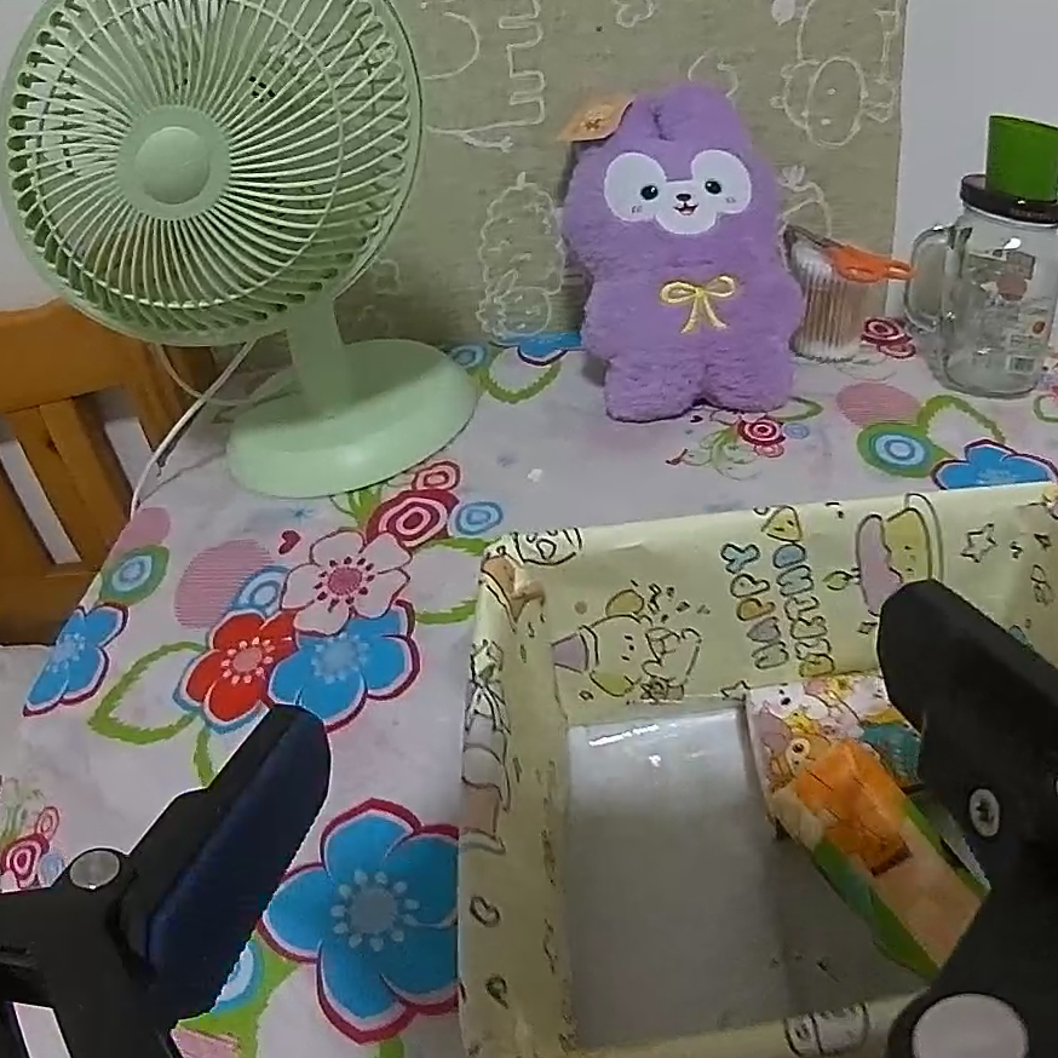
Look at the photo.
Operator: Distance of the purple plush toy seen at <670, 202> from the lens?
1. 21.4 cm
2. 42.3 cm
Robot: 2.
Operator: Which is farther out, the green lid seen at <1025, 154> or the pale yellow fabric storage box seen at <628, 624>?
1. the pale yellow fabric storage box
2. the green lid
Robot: 2.
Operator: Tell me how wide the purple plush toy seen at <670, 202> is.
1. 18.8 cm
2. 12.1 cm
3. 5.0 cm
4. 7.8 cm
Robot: 2.
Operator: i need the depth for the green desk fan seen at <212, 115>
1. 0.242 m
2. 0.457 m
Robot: 1.
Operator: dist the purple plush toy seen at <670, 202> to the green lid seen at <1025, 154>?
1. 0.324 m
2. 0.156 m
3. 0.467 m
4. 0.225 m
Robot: 4.
